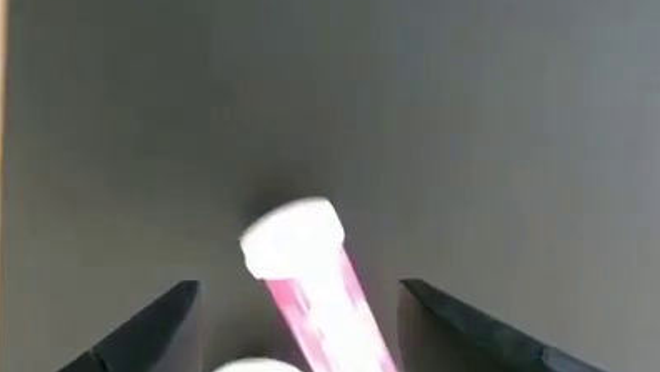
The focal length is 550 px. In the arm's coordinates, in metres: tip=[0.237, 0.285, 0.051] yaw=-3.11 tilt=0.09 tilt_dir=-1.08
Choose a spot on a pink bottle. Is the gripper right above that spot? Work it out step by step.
Pink bottle: pixel (294, 239)
Spot straight below the gripper: (307, 258)
Offset right in the image ≈ -0.004 m
Offset up in the image ≈ 0.004 m
Image right, in the arm's axes = (cos(yaw), sin(yaw)) = (cos(-3.11), sin(-3.11)) = (-1.000, -0.032)
Image up, in the arm's axes = (-sin(yaw), cos(yaw)) = (0.032, -1.000)
Move = offset right × image right + offset up × image up = -0.004 × (-1.000, -0.032) + 0.004 × (0.032, -1.000) = (0.004, -0.004) m
Target = tip + move = (0.237, 0.285) + (0.004, -0.004) = (0.241, 0.281) m
Distance to move = √(0.004² + (-0.004)²) = 0.006 m
Lined up (within 0.02 m)? 0.006 < 0.02, so yes
